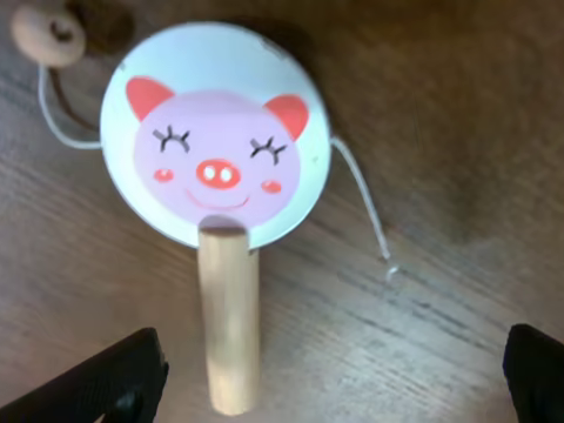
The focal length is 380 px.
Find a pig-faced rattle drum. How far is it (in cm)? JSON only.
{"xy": [215, 153], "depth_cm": 8.3}
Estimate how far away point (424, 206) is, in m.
0.103
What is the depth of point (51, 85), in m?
0.085
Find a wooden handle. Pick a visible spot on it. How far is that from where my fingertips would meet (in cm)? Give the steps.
Where the fingertips would meet: at (335, 348), depth ≈ 9.5 cm
Wooden handle: at (228, 317), depth ≈ 9.9 cm
Ahead = object depth − fingertip depth = 9.9 − 9.5 = 0.4 cm
Right of the fingertips ≈ -2.8 cm
Down from the fingertips ≈ -0.6 cm
Total distance = √(ahead² + right² + down²) = √(0.4² + (-2.8)² + (-0.6)²) = 2.9 cm
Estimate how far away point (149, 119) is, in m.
0.080
